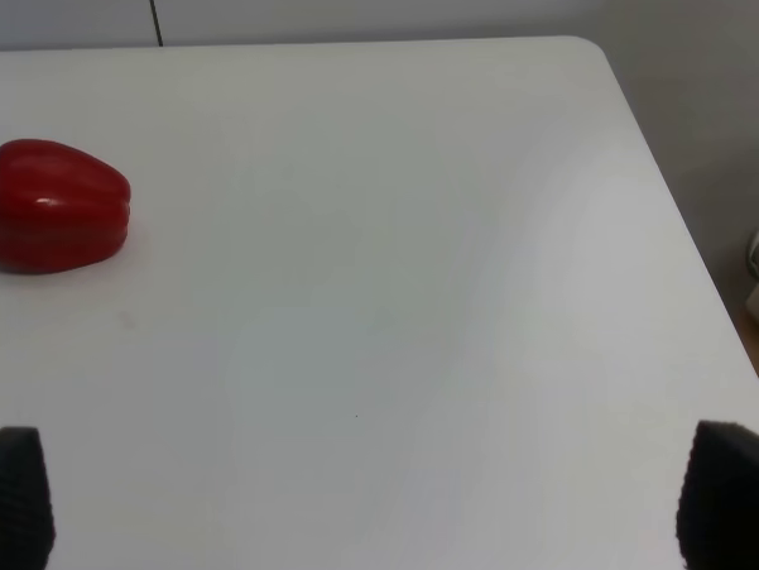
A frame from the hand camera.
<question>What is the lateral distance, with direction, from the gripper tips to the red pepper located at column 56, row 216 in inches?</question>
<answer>7.0 inches left</answer>
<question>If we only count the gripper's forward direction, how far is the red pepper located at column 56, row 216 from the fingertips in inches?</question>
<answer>13.3 inches</answer>
